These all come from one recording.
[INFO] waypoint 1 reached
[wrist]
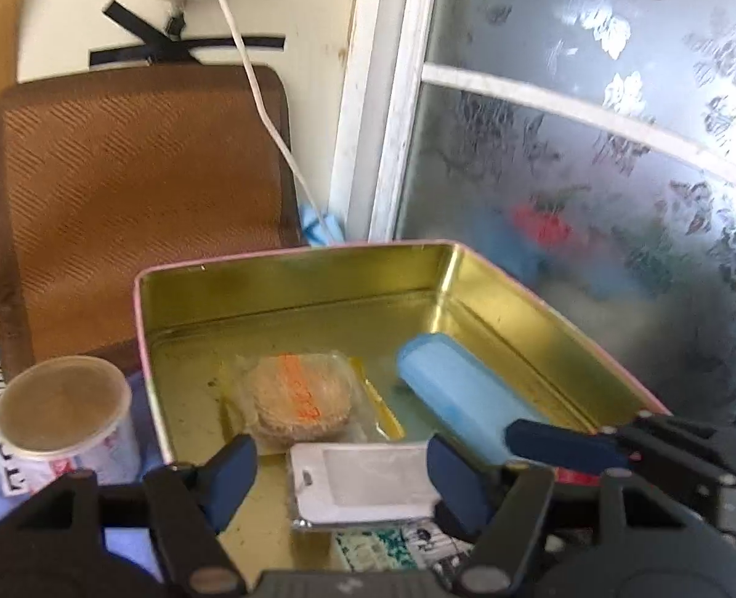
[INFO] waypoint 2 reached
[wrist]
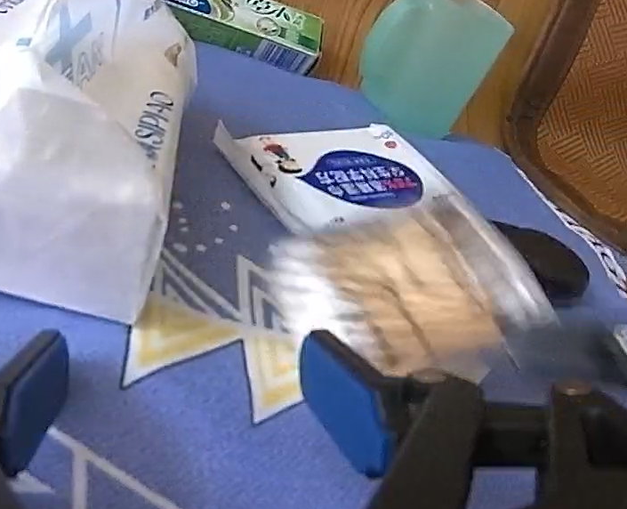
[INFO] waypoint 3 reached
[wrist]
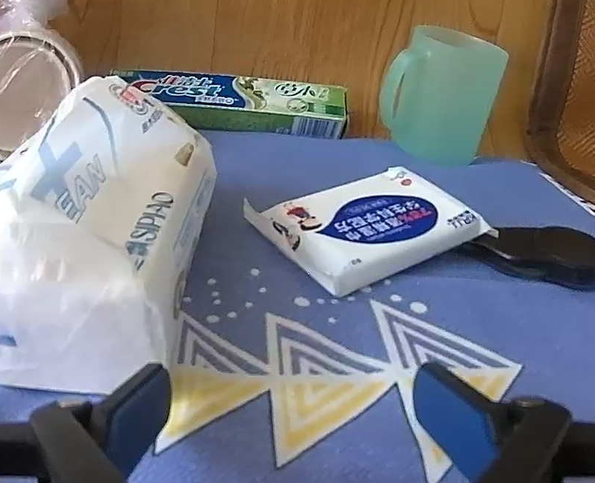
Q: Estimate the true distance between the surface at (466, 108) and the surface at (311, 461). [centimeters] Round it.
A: roughly 33 cm
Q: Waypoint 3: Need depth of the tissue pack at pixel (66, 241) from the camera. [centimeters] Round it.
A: The camera is 14 cm from the tissue pack at pixel (66, 241).
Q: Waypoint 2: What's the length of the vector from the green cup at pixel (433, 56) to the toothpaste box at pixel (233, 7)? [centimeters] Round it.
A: Roughly 14 cm.
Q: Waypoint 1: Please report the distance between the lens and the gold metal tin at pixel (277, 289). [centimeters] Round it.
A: The depth is 38 cm.
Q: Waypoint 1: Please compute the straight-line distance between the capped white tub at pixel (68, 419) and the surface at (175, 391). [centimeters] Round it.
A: It's about 10 cm.
